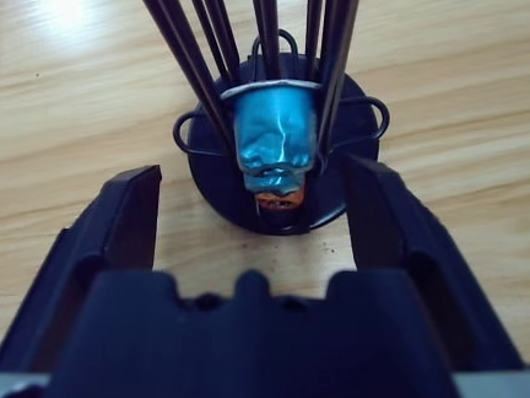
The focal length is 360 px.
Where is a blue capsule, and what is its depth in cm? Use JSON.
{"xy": [276, 136], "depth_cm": 11.2}
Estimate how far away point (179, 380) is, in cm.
4.5
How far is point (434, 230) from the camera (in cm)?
8.0
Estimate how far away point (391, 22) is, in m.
0.228
